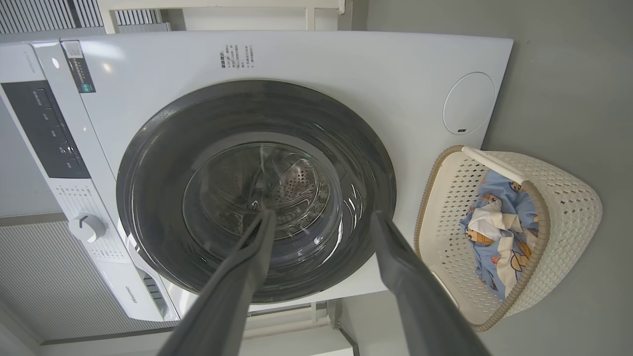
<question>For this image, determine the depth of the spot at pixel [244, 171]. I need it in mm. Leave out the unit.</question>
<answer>454</answer>
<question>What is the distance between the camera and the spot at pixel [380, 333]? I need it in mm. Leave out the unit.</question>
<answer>1081</answer>
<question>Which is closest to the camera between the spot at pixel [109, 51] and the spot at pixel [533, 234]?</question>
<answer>spot at pixel [109, 51]</answer>
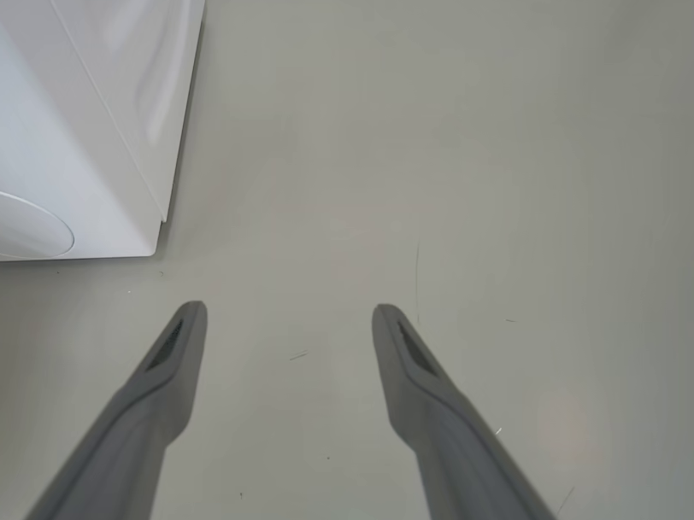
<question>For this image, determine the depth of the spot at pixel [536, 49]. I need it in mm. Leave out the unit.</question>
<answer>527</answer>
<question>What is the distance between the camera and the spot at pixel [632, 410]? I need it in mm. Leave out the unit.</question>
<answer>334</answer>
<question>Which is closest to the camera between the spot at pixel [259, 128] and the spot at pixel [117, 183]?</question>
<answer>spot at pixel [117, 183]</answer>
